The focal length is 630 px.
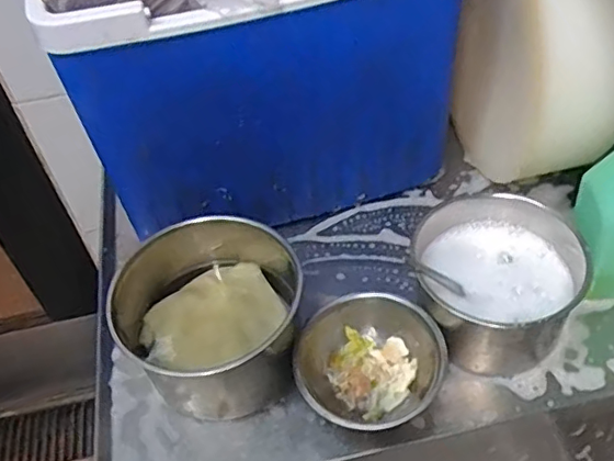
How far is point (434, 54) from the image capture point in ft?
2.32

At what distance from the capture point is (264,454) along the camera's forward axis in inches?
25.59

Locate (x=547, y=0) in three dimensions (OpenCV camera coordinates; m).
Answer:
(0.238, -0.227, 0.622)

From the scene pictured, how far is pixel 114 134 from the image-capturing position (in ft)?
2.27

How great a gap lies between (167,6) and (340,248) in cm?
37.4

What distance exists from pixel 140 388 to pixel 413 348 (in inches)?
12.18

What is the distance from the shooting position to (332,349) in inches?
27.50

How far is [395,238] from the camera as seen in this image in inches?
32.77

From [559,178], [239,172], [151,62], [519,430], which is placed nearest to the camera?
[151,62]

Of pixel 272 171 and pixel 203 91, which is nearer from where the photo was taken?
pixel 203 91

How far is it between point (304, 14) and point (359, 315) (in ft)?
1.05

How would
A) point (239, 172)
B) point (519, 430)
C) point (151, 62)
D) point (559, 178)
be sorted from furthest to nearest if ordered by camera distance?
point (559, 178) → point (239, 172) → point (519, 430) → point (151, 62)

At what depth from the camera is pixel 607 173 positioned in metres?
0.66

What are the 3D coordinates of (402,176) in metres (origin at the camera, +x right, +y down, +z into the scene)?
(0.129, -0.073, 0.848)

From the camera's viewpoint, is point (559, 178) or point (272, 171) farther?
point (559, 178)

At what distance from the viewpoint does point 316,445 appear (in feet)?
2.13

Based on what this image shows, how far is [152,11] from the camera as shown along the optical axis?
1.909ft

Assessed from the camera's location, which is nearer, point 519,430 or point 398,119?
point 519,430

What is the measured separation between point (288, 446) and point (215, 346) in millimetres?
133

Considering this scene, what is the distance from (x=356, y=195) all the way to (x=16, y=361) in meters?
1.12

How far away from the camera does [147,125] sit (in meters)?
0.69

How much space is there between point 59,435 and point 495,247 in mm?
1401

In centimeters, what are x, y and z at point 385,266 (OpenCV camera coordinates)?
(9.9, 4.5, 79.3)
